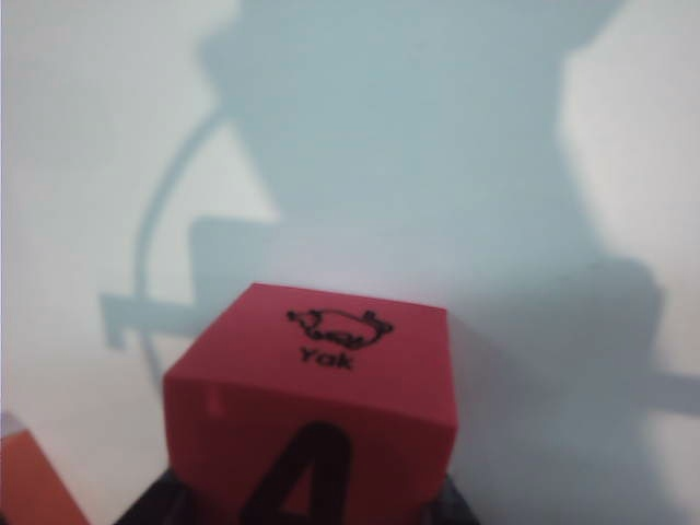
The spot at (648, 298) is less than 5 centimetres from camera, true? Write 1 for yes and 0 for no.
0
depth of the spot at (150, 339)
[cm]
15.4 centimetres
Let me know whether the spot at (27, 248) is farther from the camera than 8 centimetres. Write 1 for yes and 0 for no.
1
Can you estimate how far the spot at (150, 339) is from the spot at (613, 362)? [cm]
13.0 centimetres
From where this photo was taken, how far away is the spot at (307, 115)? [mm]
121 millimetres
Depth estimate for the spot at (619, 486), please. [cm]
13.0 centimetres
